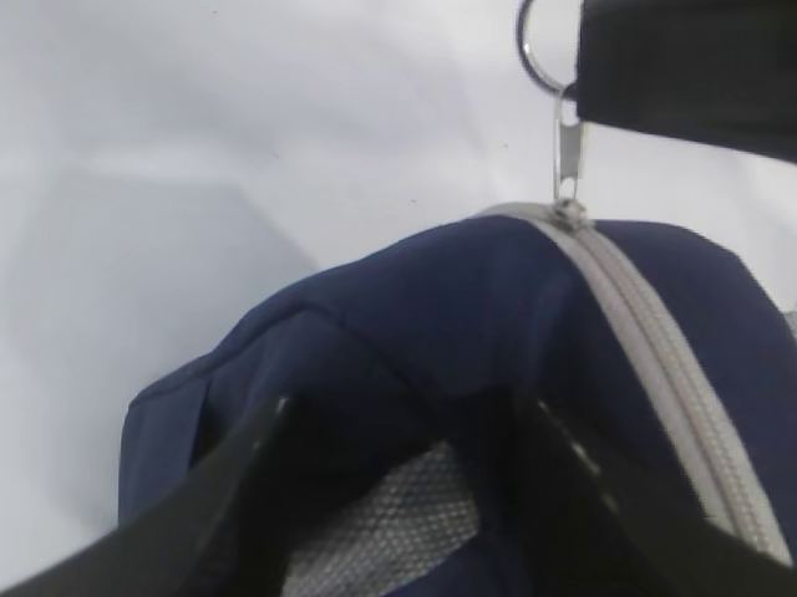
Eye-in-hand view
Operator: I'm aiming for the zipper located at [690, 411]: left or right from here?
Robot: Right
